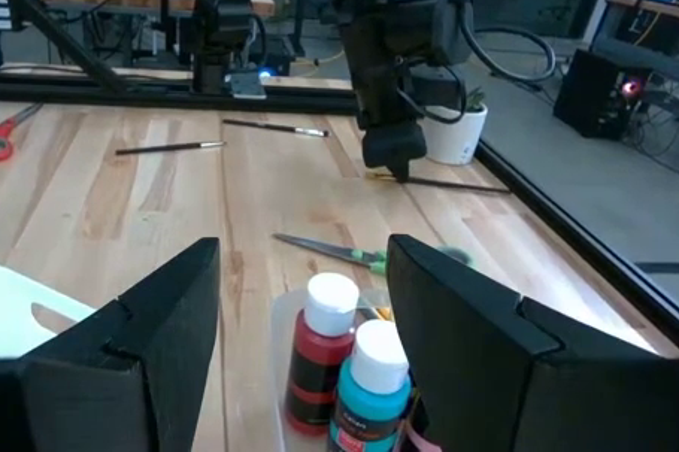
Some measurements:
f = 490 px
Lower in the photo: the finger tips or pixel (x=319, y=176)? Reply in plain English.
The finger tips are lower in the photo.
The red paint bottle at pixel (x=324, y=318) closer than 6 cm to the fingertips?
no
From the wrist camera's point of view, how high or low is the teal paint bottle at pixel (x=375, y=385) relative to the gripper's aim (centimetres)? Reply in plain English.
Moving 11.4 cm down aligns it.
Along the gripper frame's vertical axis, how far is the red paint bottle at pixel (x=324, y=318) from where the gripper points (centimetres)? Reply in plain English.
Move 9.4 cm down.
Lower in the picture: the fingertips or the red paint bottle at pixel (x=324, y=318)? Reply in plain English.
In the picture, the red paint bottle at pixel (x=324, y=318) appears lower than the fingertips.
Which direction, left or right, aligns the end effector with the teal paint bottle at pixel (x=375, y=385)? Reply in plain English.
The teal paint bottle at pixel (x=375, y=385)? right.
